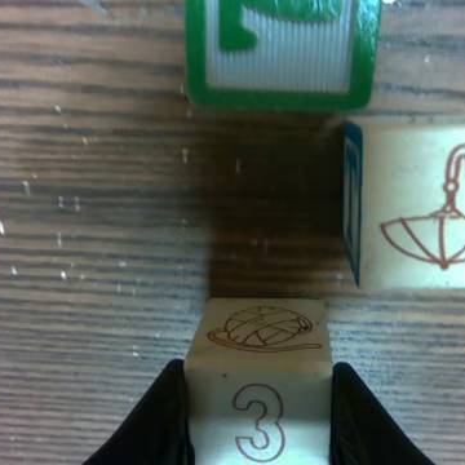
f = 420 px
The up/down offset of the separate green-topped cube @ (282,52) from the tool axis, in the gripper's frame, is 7 centimeters up.
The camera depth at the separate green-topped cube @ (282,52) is 6 centimeters.
